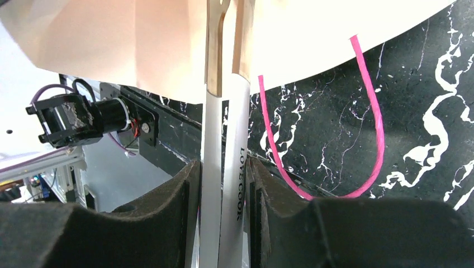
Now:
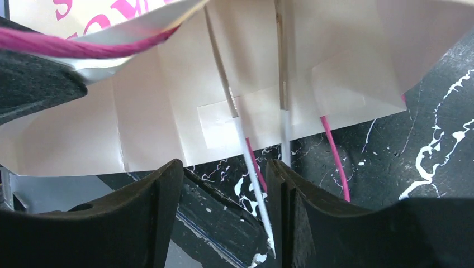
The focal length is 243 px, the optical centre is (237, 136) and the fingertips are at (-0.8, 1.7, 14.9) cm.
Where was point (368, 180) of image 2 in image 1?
[387, 106]
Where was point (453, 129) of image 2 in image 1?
[470, 29]
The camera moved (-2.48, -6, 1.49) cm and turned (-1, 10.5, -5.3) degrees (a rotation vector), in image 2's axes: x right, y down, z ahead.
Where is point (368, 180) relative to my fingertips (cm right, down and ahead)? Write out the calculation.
In image 1: (387, 106)
Lens distortion: small
With the camera's turn undone = (387, 106) rotated by (1, -10.5, 5.3) degrees = (333, 115)
Disparity in y = 115 − 180 = -65 px
Pixels from centre = 115 − 136 = -21 px
Depth = (focal length × move down − pixels from centre × move ahead) / disparity = (243 × (-6) − (-21) × 1.49) / (-65) = (-1458 − (-31.29)) / (-65) = -1426.71 / (-65) = 21.9 cm
Right of the camera = (x − centre x) × depth / focal length = (368 − 237) × 21.9 / 243 = 11.8 cm
Down from the camera = (y − centre y) × depth / focal length = (180 − 136) × 21.9 / 243 = 4.0 cm
From the fingertips = (right, down, depth) − fingertips = (11.8, 4.0, 21.9) − (-0.8, 1.7, 14.9) = (12.6, 2.3, 7.0) cm
Would the fingertips close on that exact spot? no
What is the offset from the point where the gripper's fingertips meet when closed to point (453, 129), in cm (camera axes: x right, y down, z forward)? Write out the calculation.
In image 1: (470, 29)
Lens distortion: small
With the camera's turn undone = (470, 29) rotated by (1, -10.5, 5.3) degrees = (405, 57)
Disparity in y = 57 − 129 = -72 px
Pixels from centre = 57 − 136 = -79 px
Depth = (focal length × move down − pixels from centre × move ahead) / disparity = (243 × (-6) − (-79) × 1.49) / (-72) = (-1458 − (-117.71)) / (-72) = -1340.29 / (-72) = 18.6 cm
Right of the camera ≈ 16.8 cm
Down from the camera ≈ -0.5 cm
From the fingertips = (right, down, depth) − fingertips = (16.8, -0.5, 18.6) − (-0.8, 1.7, 14.9) = (17.6, -2.2, 3.7) cm
Would the fingertips close on that exact spot? no
